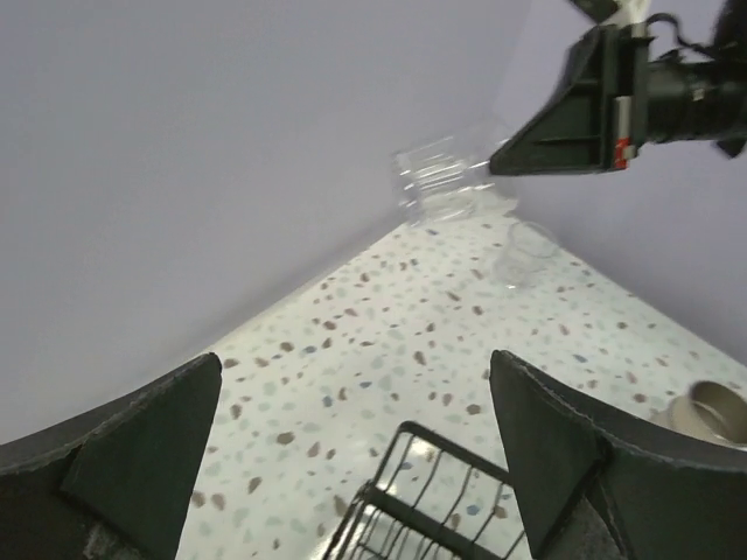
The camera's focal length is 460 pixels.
Operator: my fingertips and the dish rack at 400,527, less than 23 cm apart? Return JSON.
Robot: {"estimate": false}
